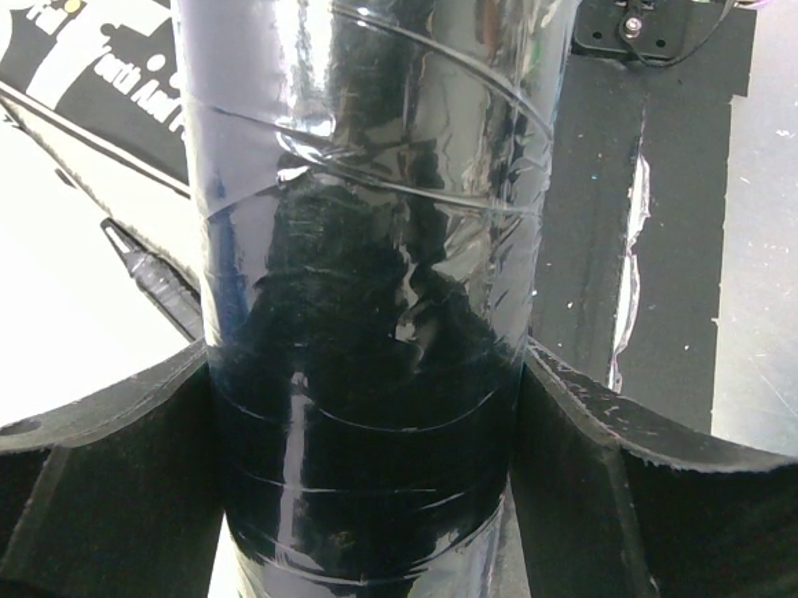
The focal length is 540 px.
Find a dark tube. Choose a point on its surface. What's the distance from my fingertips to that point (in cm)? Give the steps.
Where the fingertips would meet: pixel (377, 335), depth ≈ 14.9 cm
Dark tube: pixel (370, 81), depth ≈ 7.0 cm
Ahead = object depth − fingertip depth = 7.0 − 14.9 = -7.9 cm
Right of the fingertips ≈ 0.2 cm
Down from the fingertips ≈ -4.2 cm
Distance = √(ahead² + right² + down²) = √((-7.9)² + 0.2² + (-4.2)²) = 8.9 cm
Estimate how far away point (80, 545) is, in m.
0.068
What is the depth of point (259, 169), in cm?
7.6
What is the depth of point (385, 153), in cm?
7.4
